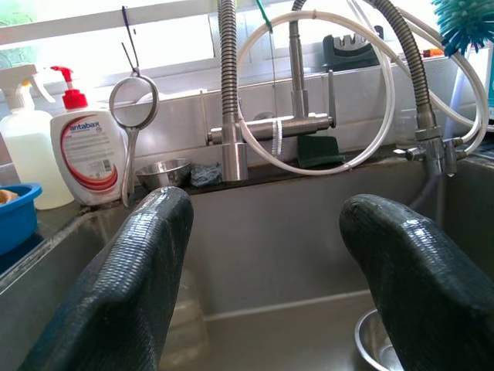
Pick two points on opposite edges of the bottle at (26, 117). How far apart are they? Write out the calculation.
Actual size ≈ 20.1 cm
Edges: (17, 67), (45, 209)
Apparent size = √((45 − 17)² + (209 − 67)²) = 145 px
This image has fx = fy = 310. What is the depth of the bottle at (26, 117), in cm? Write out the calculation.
Depth = focal length × actual size ÷ apparent size = 310 × 20.1 ÷ 145 = 43.0 cm
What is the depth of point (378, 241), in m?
0.08
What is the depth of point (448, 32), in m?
0.32
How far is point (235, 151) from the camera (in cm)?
26.2
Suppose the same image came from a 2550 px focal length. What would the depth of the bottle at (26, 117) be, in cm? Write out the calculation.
Depth = focal length × actual size ÷ apparent size = 2550 × 20.1 ÷ 145 = 353.5 cm
